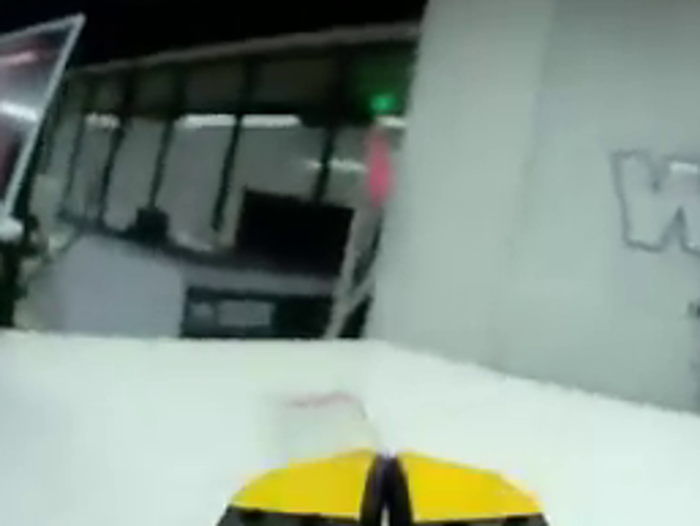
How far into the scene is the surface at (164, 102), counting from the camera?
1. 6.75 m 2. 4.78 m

2.

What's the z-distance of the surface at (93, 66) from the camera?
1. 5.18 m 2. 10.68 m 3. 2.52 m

1.

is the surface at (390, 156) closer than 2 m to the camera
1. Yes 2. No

2.

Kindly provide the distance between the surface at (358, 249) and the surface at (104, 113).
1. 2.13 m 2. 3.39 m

2.

